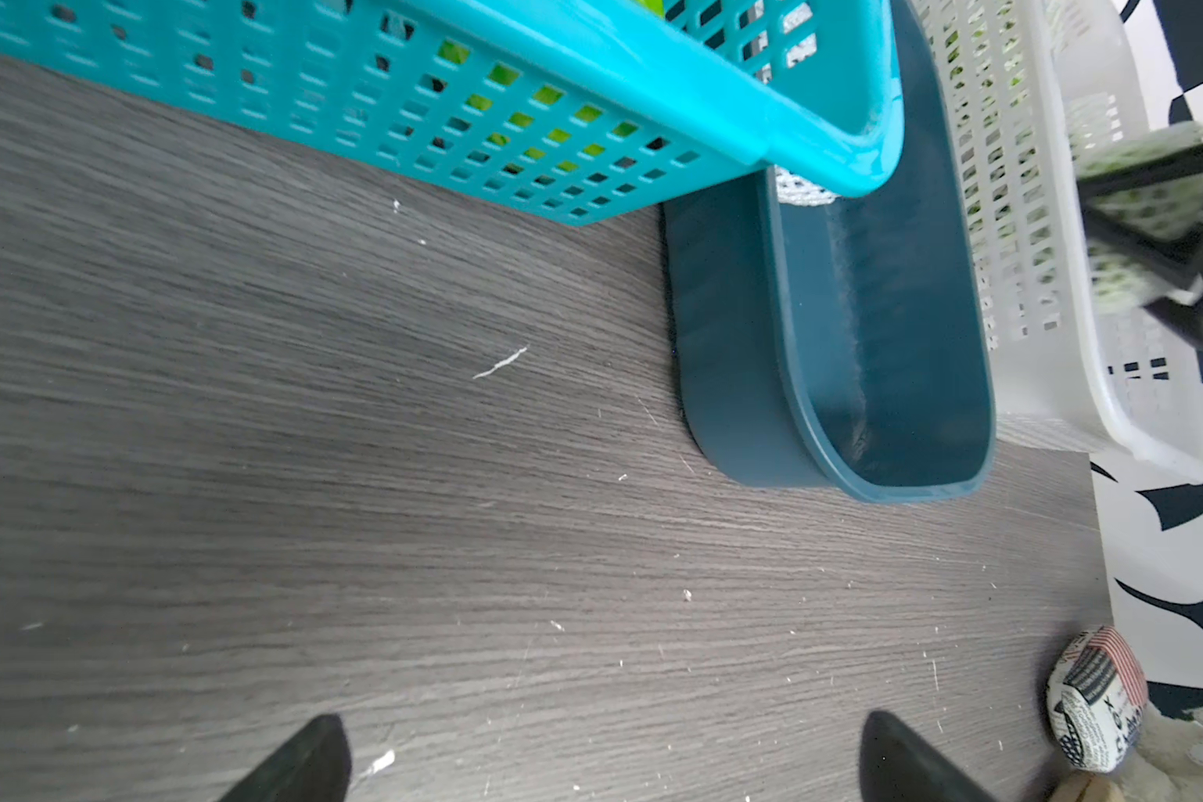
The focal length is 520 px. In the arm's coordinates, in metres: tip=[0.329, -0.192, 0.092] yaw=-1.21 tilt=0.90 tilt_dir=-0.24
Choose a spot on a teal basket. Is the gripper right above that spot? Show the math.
Teal basket: at (572, 108)
Going straight down, the gripper lands at: (446, 683)
Error right in the image ≈ -0.007 m (as if seen from straight overhead; perspective puts the point's pixel right of the landing spot)
Error up in the image ≈ 0.125 m
Image right, in the arm's axes = (cos(yaw), sin(yaw)) = (cos(-1.21), sin(-1.21)) = (0.353, -0.936)
Image up, in the arm's axes = (-sin(yaw), cos(yaw)) = (0.936, 0.353)
Move = error right × image right + error up × image up = -0.007 × (0.353, -0.936) + 0.125 × (0.936, 0.353) = (0.115, 0.051) m
Goal = tip + move = (0.329, -0.192) + (0.115, 0.051) = (0.444, -0.141) m
Length of the move = √(0.115² + 0.051²) = 0.126 m
Lined up (within 0.02 m)? 0.126 ≥ 0.02, so no
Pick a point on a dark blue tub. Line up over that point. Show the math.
Dark blue tub: at (827, 311)
Going straight down, the gripper lands at: (446, 683)
Error right in the image ≈ 0.203 m
Error up in the image ≈ 0.165 m
Image right, in the arm's axes = (cos(yaw), sin(yaw)) = (cos(-1.21), sin(-1.21)) = (0.353, -0.936)
Image up, in the arm's axes = (-sin(yaw), cos(yaw)) = (0.936, 0.353)
Move = error right × image right + error up × image up = 0.203 × (0.353, -0.936) + 0.165 × (0.936, 0.353) = (0.226, -0.132) m
Goal = tip + move = (0.329, -0.192) + (0.226, -0.132) = (0.555, -0.324) m
Length of the move = √(0.226² + (-0.132)²) = 0.262 m
Lined up before the move (within 0.02 m)? 0.262 ≥ 0.02, so no
